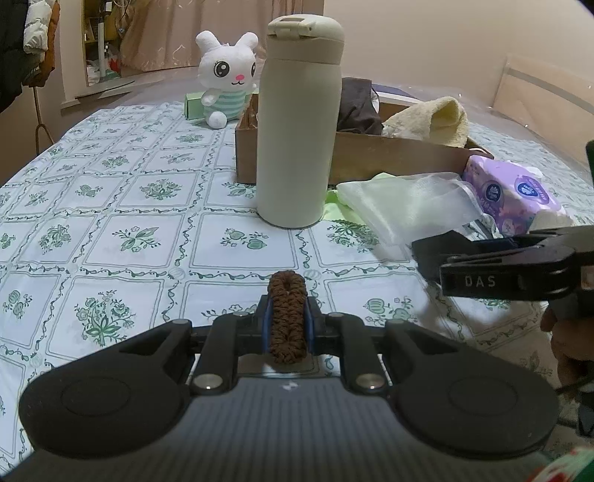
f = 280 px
<question>Along the viewing direction, how far away is point (385,27)?
a: 0.63 m
b: 1.06 m
c: 0.37 m
d: 0.22 m</question>
<answer>b</answer>
<question>Would you say point (237,173) sits under 0.6 m away from the camera?
a: Yes
b: No</question>
<answer>a</answer>
<question>Can you tell if point (101,172) is closer to the camera than point (357,242)?
a: No
b: Yes</question>
<answer>a</answer>
